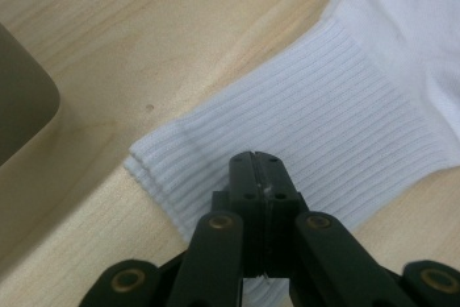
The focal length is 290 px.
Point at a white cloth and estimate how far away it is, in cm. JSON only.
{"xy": [372, 106], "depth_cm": 12.6}
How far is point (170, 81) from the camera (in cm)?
11.6
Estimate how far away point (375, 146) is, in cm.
12.4
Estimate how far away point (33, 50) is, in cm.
11.0
